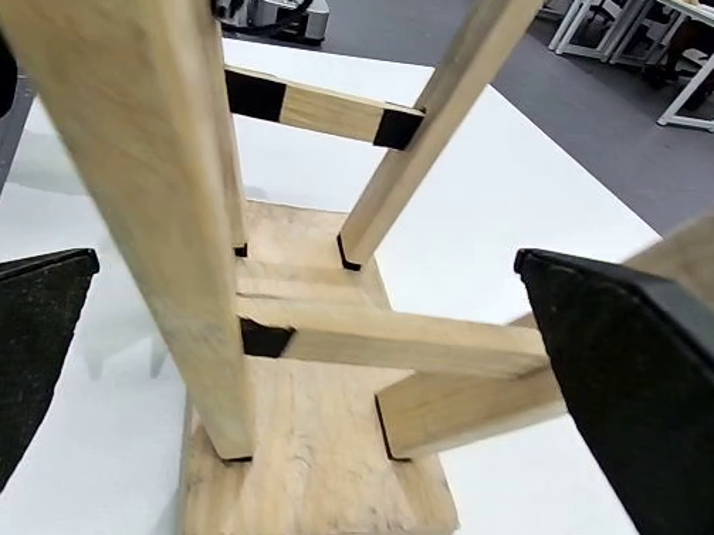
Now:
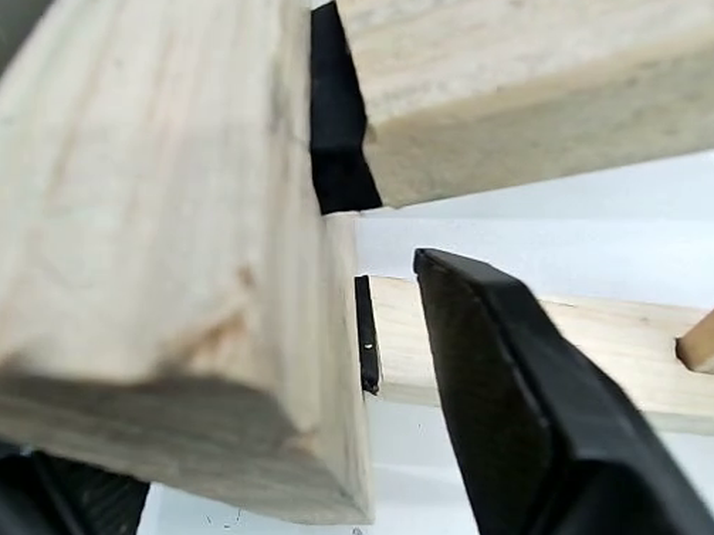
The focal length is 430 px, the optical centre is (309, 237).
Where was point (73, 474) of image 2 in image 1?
on the gripper
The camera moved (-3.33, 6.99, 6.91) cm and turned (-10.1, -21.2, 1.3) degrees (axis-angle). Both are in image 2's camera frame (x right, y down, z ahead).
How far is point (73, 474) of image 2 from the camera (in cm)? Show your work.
Same point in image 1: it moves with the camera, so can't triangulate
Estimated depth ≈ 5.8 cm
